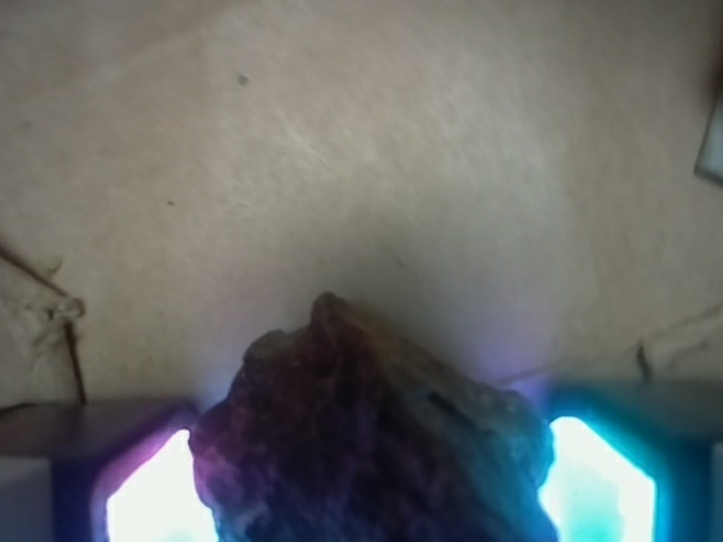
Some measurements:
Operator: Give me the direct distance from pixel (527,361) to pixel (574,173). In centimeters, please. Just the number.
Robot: 2.7
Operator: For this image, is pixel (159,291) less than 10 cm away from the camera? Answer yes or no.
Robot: yes
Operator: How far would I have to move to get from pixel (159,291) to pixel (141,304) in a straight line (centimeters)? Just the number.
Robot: 0.3
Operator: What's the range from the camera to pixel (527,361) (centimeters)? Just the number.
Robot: 6.4
